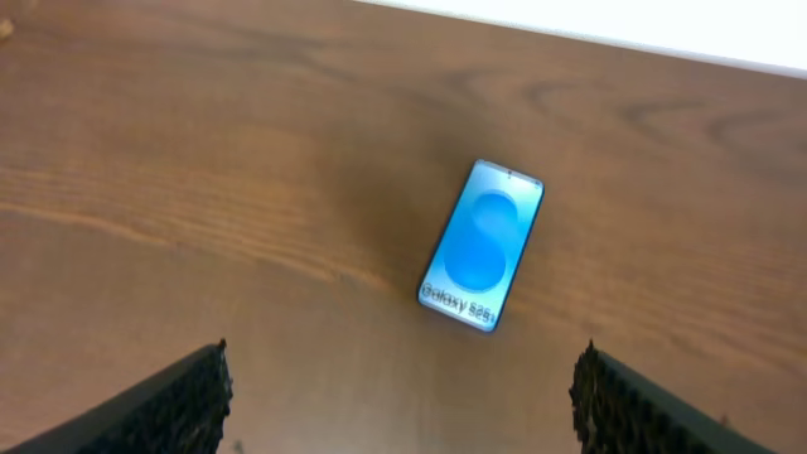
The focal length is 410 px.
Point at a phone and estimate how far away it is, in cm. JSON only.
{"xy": [467, 284], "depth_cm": 36.6}
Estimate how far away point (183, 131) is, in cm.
42.7
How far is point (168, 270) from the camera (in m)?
0.373
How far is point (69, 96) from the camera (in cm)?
44.1
